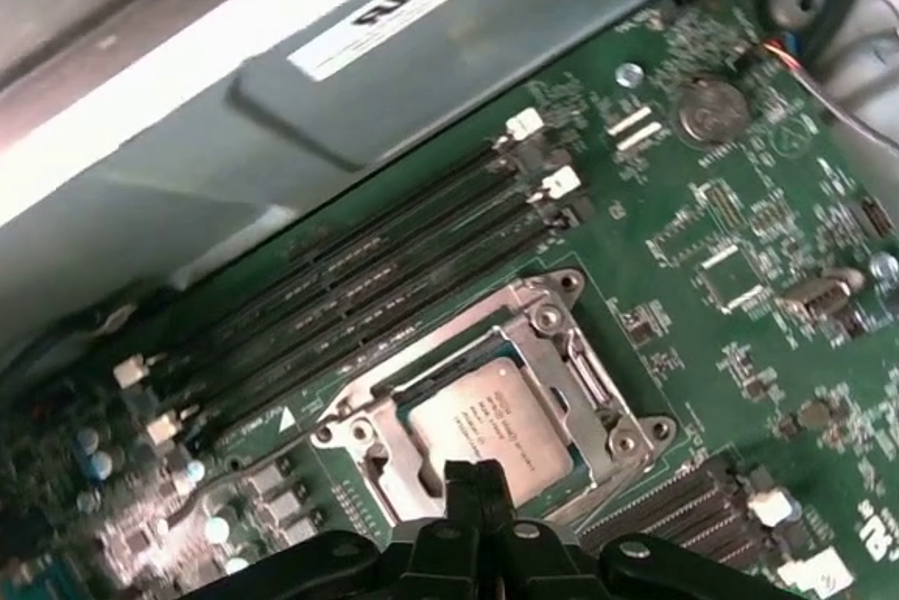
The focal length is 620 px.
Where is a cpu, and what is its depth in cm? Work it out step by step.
Position in the image: (493, 424)
Endpoints: (452, 381), (526, 501)
Apparent span = √((526 - 452)² + (501 - 381)²) = 141 px
Physical span ≈ 4.3 cm
Distance = focal length · physical span / apparent span = 620 · 4.3 / 141 = 18.9 cm
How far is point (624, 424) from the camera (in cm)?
19.3
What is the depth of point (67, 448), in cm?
20.8
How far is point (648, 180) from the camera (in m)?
0.199
